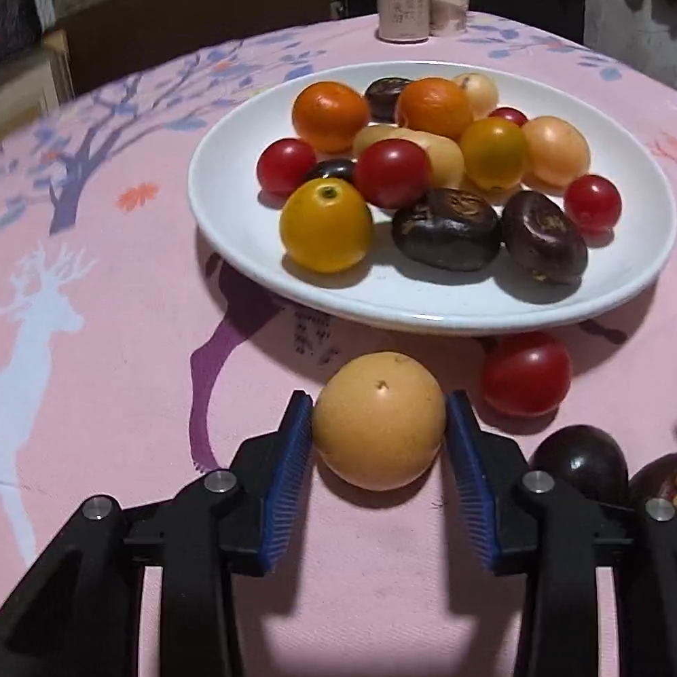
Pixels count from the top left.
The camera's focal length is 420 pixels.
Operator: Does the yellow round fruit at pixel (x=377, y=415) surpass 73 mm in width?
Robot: No
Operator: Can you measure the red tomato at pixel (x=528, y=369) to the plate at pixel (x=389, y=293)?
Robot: Around 64 mm
